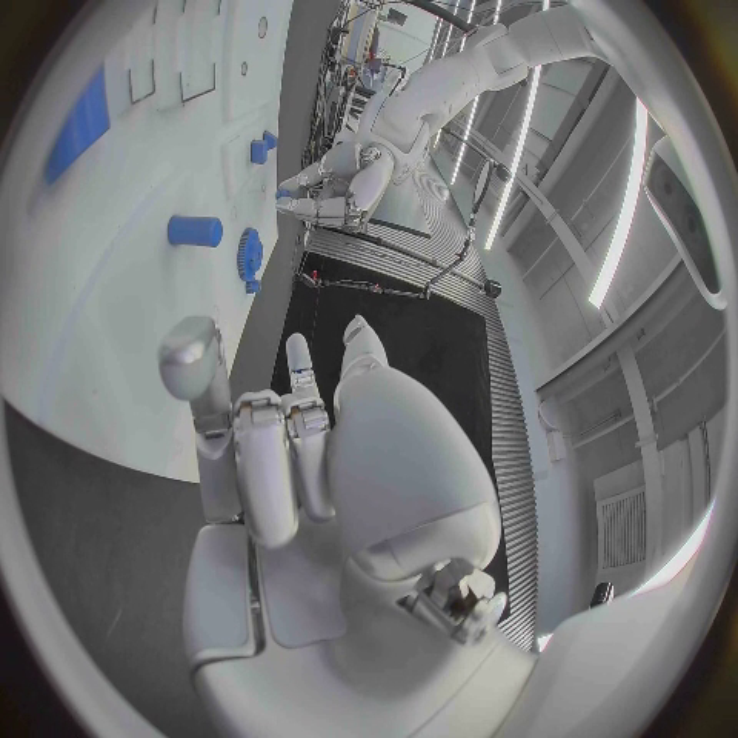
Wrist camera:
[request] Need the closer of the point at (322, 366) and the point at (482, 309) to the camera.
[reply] point at (322, 366)
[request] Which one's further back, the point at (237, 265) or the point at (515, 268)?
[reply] point at (515, 268)
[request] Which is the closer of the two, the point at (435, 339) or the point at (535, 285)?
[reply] point at (435, 339)
